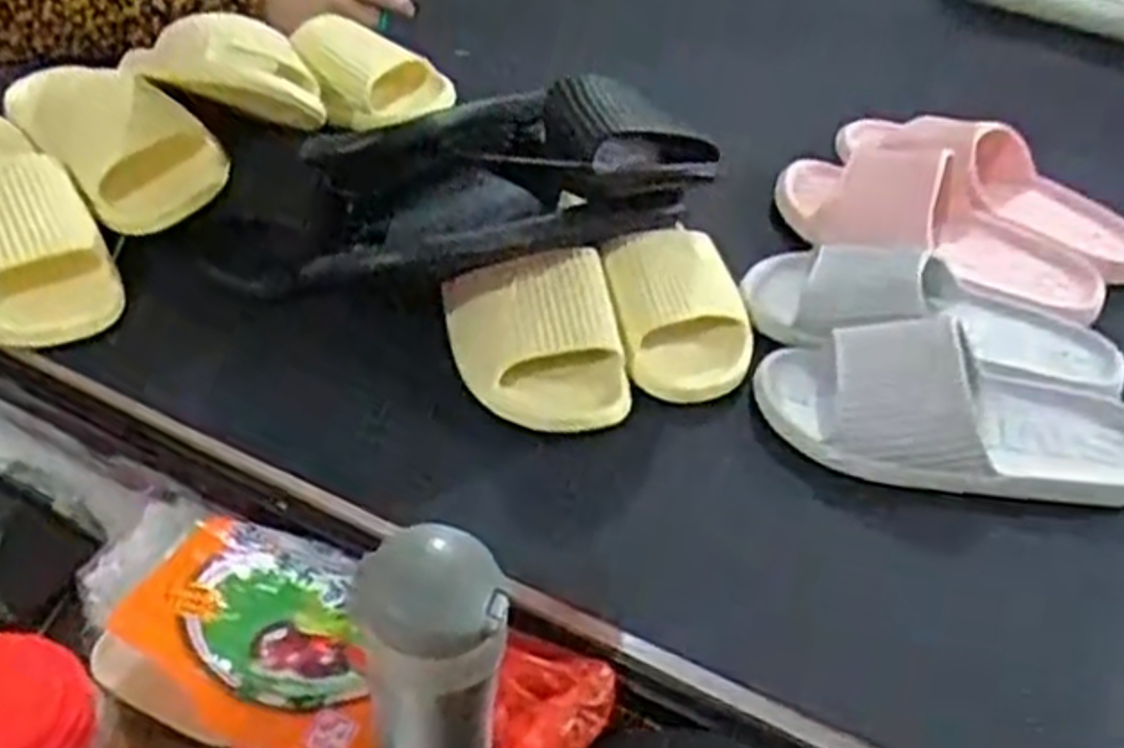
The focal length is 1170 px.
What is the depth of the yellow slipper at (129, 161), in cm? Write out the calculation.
Opposite edges: (56, 67), (191, 216)
True size across the view ~ 14.8 cm
Apparent size = sqrt((191 - 56)**2 + (216 - 67)**2) = 201 px
Distance = focal length * true size / apparent size = 1170 * 14.8 / 201 = 86.1 cm
